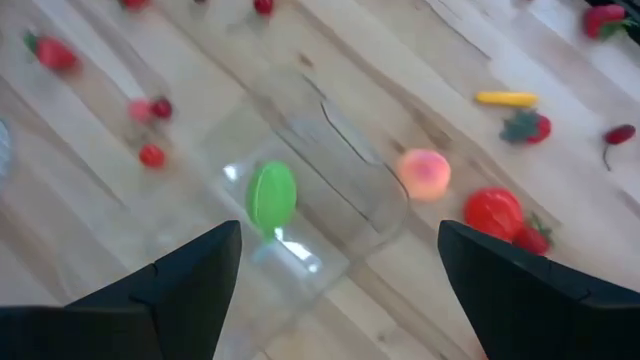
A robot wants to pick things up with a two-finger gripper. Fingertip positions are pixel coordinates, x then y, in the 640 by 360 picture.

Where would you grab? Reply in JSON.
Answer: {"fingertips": [[241, 199], [307, 200]]}

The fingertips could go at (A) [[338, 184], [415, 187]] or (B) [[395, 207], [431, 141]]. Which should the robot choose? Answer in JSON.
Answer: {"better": "B", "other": "finger_hits_object"}

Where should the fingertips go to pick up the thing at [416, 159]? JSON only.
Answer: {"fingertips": [[405, 144], [431, 210]]}

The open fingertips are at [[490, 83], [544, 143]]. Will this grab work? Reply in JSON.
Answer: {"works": true}

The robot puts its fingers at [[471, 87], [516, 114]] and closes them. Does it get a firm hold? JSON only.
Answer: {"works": false, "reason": "finger_hits_object"}

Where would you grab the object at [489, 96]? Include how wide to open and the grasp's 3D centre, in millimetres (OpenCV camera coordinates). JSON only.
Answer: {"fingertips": [[500, 82], [541, 148]], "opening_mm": 84, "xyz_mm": [222, -69, 356]}

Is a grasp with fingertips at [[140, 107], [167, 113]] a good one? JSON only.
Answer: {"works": false, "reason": "too_narrow"}

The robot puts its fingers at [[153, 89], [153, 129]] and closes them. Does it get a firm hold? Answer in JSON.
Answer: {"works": true}

